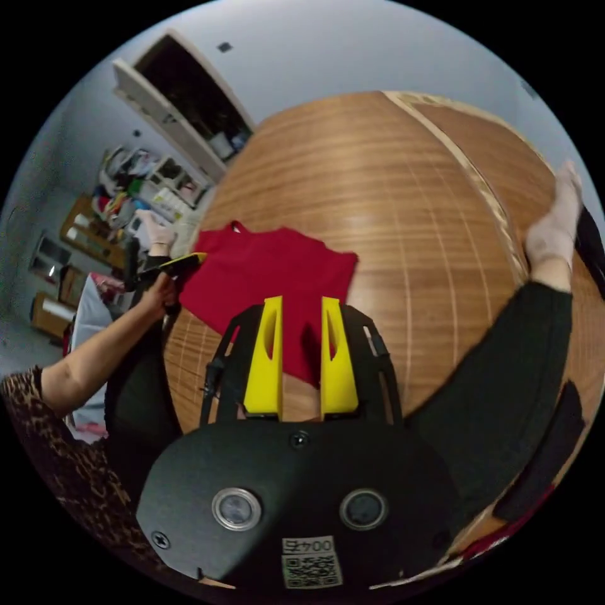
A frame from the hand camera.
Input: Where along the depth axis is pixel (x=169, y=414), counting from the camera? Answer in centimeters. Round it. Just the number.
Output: 32
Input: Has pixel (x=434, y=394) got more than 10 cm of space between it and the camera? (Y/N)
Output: Y
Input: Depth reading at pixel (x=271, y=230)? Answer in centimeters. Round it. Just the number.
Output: 37
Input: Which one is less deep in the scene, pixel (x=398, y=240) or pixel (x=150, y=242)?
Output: pixel (x=398, y=240)
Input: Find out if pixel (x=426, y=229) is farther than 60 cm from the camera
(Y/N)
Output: N
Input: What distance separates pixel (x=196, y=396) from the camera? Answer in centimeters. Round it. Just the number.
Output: 32
